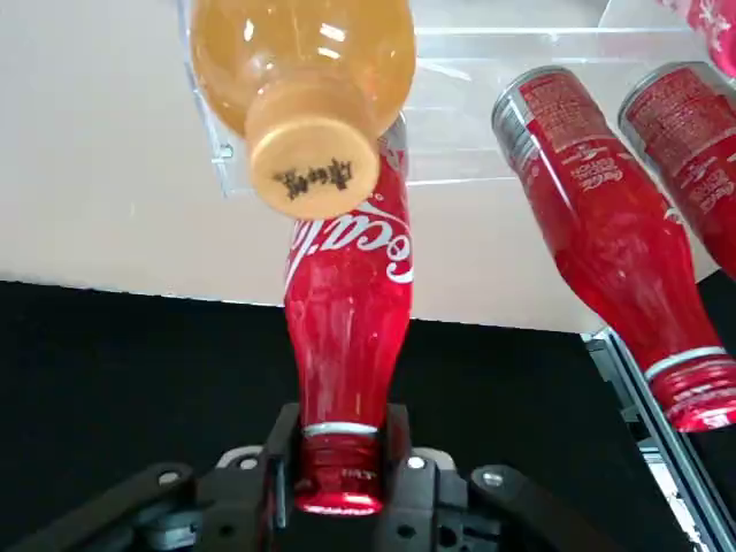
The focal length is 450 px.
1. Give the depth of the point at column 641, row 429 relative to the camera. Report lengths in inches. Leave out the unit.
30.8
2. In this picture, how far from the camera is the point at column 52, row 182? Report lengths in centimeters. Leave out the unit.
44.3
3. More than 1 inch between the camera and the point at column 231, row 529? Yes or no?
Yes.
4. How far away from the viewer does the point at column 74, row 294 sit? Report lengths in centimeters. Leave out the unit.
58.0
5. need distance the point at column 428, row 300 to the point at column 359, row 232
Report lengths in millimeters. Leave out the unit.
565
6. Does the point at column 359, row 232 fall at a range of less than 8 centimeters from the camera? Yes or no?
No.
